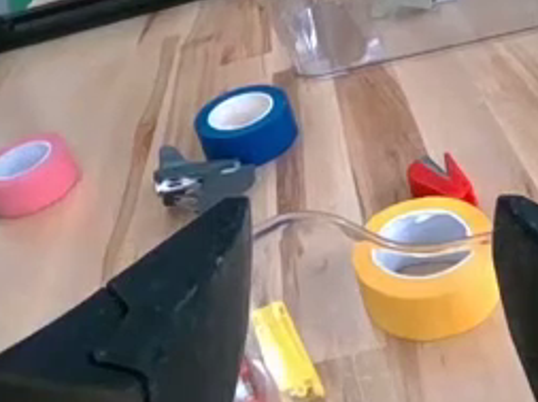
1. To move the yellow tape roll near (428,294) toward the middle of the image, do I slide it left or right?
Left
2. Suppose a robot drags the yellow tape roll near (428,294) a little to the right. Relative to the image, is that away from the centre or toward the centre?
Away from the centre
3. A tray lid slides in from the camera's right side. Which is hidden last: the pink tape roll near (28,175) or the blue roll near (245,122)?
The pink tape roll
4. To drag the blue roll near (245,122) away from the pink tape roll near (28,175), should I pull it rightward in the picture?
Yes
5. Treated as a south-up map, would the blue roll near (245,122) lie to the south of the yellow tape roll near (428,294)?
Yes
